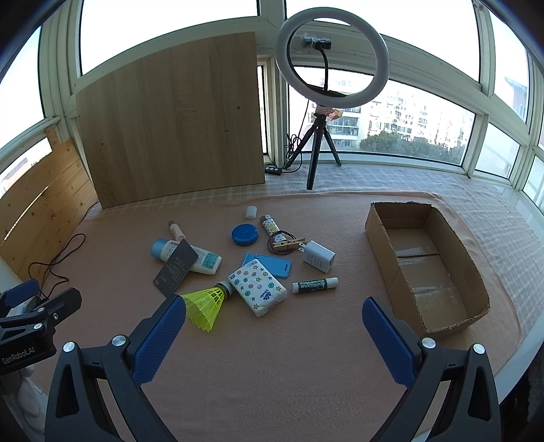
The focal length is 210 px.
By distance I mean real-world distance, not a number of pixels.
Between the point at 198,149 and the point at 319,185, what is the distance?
333mm

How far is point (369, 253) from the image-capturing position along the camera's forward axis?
0.364 metres

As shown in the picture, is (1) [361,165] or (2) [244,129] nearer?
(2) [244,129]

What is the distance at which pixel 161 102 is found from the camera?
1.282 feet

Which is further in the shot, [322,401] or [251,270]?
[251,270]

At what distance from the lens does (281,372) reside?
229 millimetres

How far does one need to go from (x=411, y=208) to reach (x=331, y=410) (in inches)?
15.65

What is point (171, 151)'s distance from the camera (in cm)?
47.3

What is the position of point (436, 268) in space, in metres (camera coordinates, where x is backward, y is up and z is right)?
(-0.317, -0.064, 0.319)

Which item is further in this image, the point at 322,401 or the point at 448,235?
the point at 448,235

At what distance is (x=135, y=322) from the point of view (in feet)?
0.902

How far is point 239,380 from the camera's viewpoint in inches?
8.69

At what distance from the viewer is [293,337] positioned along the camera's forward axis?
0.868ft

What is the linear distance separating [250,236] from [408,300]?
29.1 cm

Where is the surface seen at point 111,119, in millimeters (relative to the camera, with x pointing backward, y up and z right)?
(-378, 319, -443)

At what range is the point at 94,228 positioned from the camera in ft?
1.511

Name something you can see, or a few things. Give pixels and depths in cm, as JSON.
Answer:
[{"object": "tripod", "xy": [323, 112], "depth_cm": 44.6}, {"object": "white charger", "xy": [318, 256], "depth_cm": 32.6}, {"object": "star-patterned tissue pack", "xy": [257, 285], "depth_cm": 29.5}, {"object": "wooden board", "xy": [169, 129], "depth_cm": 43.7}, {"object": "yellow shuttlecock", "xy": [205, 307], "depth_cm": 25.3}, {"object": "blue round tin", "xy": [244, 234], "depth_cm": 39.7}]

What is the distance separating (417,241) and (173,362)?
0.493 m
